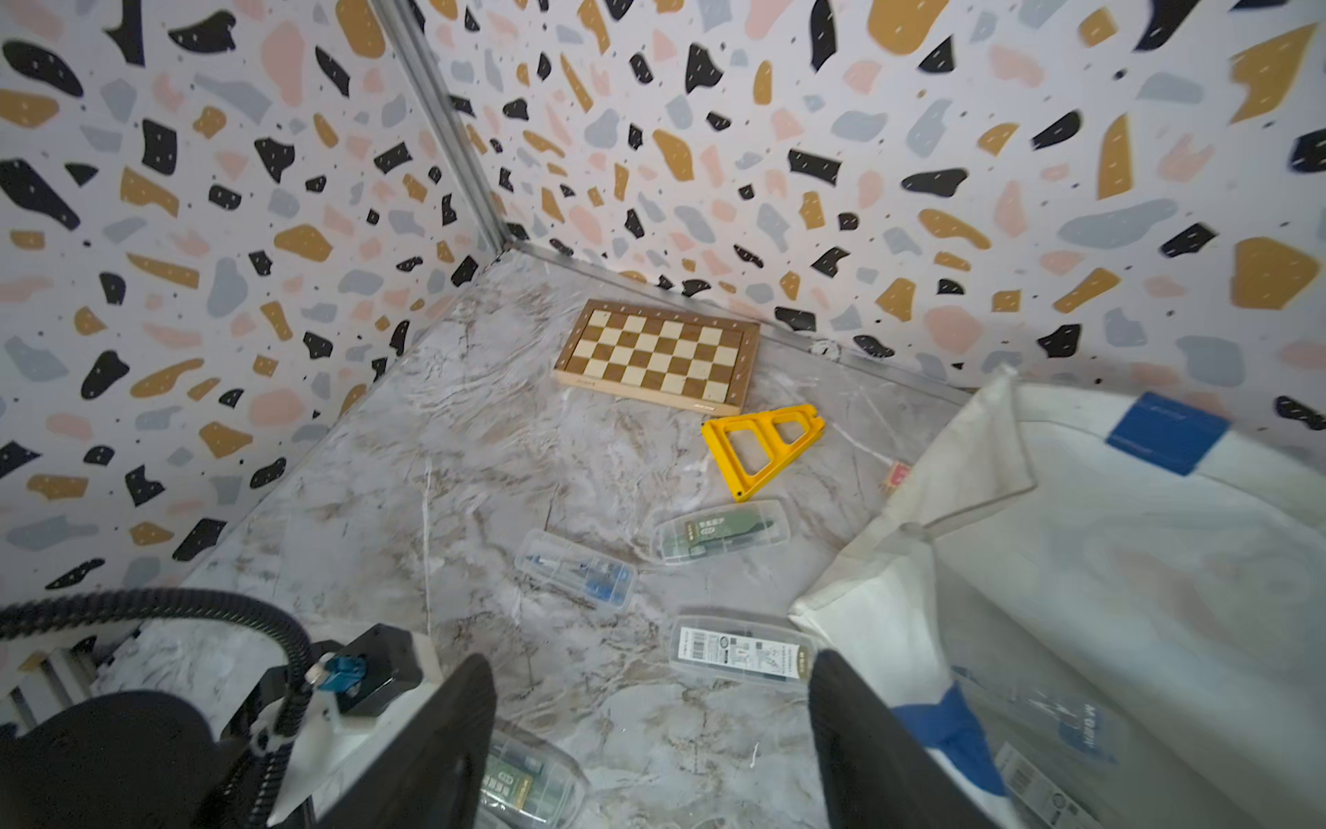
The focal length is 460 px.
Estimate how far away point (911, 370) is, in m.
0.568
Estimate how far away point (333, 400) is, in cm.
68.1
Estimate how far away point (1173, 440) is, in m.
0.250
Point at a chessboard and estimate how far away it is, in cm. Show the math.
Pixel: (656, 356)
Endpoints: (567, 338), (752, 373)
Apparent size = √((752 - 567)² + (373 - 338)²) = 188 px
True size ≈ 24.1 cm
Distance from the camera = focal length · true size / apparent size = 460 · 24.1 / 188 = 59.0 cm
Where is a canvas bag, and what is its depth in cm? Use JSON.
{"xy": [1148, 561], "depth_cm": 30.4}
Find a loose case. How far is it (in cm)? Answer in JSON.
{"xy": [742, 649], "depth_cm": 40.3}
